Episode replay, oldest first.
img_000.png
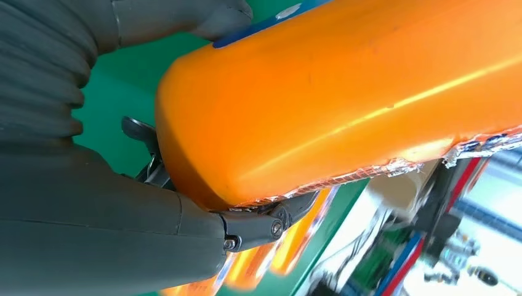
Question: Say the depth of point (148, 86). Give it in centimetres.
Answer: 22.8cm

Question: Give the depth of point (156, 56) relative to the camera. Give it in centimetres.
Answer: 22.1cm

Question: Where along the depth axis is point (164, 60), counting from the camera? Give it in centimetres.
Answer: 22.7cm

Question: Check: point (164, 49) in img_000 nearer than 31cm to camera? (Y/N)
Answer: Y

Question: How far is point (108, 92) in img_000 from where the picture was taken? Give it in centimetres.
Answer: 21.3cm

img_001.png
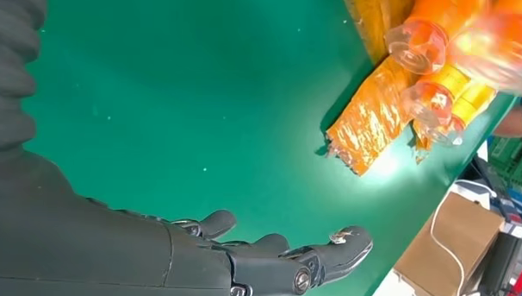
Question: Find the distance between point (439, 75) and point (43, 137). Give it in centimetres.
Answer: 36.6cm

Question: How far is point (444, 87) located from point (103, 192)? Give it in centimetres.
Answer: 34.2cm

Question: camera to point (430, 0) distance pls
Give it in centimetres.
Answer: 34.5cm

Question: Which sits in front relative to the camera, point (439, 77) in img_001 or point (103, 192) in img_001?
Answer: point (103, 192) in img_001

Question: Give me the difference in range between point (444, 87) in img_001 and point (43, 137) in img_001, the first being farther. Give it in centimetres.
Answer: 15.1cm

